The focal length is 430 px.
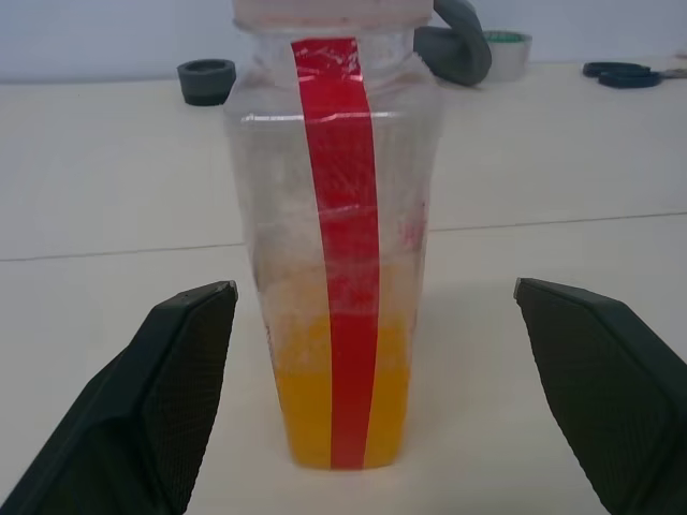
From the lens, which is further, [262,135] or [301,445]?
[301,445]

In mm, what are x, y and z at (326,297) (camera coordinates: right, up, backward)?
(-4, -9, -103)

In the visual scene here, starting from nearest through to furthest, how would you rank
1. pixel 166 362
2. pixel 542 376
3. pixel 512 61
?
pixel 166 362, pixel 542 376, pixel 512 61

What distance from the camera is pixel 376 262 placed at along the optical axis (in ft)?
0.32

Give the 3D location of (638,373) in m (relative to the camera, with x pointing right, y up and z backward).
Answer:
(0.045, -0.017, -0.063)

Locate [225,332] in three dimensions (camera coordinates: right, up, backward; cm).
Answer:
(-2.7, -1.6, -9.5)

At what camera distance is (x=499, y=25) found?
532 mm

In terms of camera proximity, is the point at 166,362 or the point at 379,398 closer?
the point at 166,362

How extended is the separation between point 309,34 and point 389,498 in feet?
0.46

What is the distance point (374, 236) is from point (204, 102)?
411mm

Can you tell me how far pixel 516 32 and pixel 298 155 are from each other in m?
0.56

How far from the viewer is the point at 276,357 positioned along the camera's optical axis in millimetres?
120

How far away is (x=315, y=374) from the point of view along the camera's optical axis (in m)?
0.12

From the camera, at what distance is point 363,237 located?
0.10 meters

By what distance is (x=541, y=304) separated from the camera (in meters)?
0.09

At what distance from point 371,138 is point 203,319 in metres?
0.05

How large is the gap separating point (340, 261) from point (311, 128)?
0.100 ft

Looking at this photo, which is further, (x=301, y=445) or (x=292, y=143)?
(x=301, y=445)

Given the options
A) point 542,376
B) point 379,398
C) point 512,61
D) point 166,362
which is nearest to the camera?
point 166,362

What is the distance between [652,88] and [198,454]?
0.62 metres

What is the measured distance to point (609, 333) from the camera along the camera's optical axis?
7.0 cm

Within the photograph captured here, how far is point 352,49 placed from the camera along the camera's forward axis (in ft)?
0.29

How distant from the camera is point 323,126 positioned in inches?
3.29
